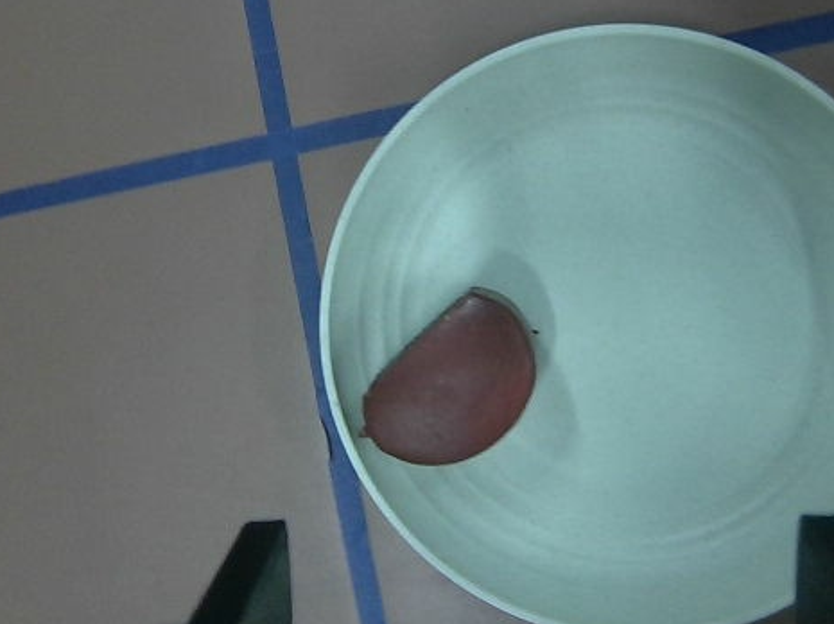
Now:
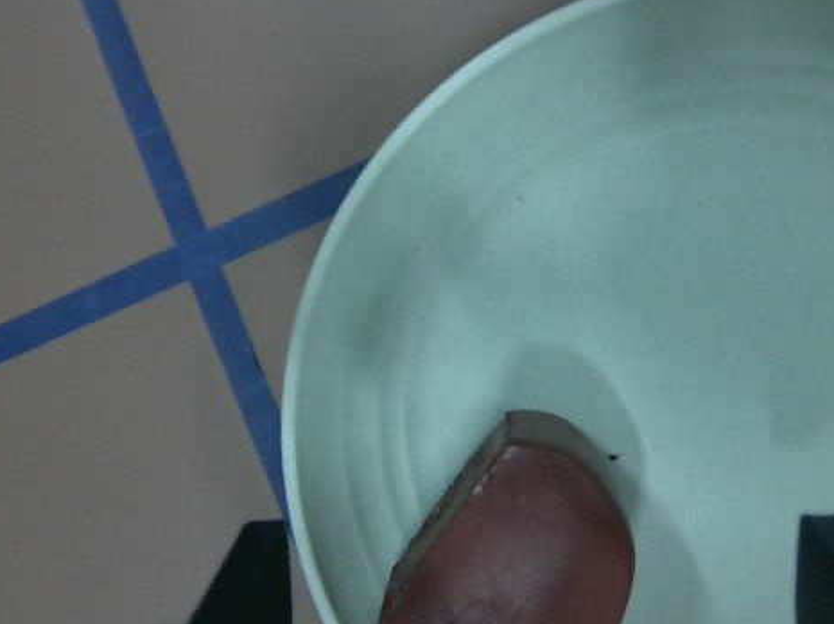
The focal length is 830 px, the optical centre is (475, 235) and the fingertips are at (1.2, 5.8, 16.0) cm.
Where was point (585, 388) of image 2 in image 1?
[526, 283]
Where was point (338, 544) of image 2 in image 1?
[345, 350]
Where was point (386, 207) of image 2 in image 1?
[420, 136]
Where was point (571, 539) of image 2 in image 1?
[498, 360]
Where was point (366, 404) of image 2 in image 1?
[380, 266]
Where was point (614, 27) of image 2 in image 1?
[591, 50]
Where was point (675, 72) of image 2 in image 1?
[625, 88]
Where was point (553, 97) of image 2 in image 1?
[543, 87]
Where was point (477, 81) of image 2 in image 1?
[496, 66]
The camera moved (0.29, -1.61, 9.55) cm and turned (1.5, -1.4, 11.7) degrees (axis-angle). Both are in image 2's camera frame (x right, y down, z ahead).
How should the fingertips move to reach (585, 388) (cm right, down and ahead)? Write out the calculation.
In image 1: (526, 283)
Lens distortion: small
Corrected for the turn = (526, 283) rotated by (-1.5, 1.4, -11.7) degrees = (557, 291)
Disparity in y = 291 - 388 = -97 px
Pixels from centre = 291 - 235 = 56 px
Depth = (focal length * move down - pixels from centre * move ahead) / disparity = (830 * (-1.61) - 56 * 9.55) / (-97) = (-1336.3 - 534.8) / (-97) = -1871.1 / (-97) = 19.3 cm
Right of the camera = (x - centre x) * depth / focal length = (585 - 475) * 19.3 / 830 = 2.6 cm
Down from the camera = (y - centre y) * depth / focal length = (388 - 235) * 19.3 / 830 = 3.6 cm
Offset = (right, down, depth) - fingertips = (2.6, 3.6, 19.3) - (1.2, 5.8, 16.0) = (1.4, -2.2, 3.3) cm
Would closing now pinch that exact spot? no
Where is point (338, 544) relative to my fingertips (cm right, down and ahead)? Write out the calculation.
In image 1: (345, 350)
Lens distortion: small
Corrected for the turn = (345, 350) rotated by (-1.5, 1.4, -11.7) degrees = (393, 394)
Disparity in y = 394 - 544 = -150 px
Pixels from centre = 394 - 235 = 159 px
Depth = (focal length * move down - pixels from centre * move ahead) / disparity = (830 * (-1.61) - 159 * 9.55) / (-150) = (-1336.3 - 1518.45) / (-150) = -2854.75 / (-150) = 19.0 cm
Right of the camera = (x - centre x) * depth / focal length = (338 - 475) * 19.0 / 830 = -3.1 cm
Down from the camera = (y - centre y) * depth / focal length = (544 - 235) * 19.0 / 830 = 7.1 cm
Offset = (right, down, depth) - fingertips = (-3.1, 7.1, 19.0) - (1.2, 5.8, 16.0) = (-4.3, 1.3, 3.0) cm
Would closing now pinch that exact spot? no
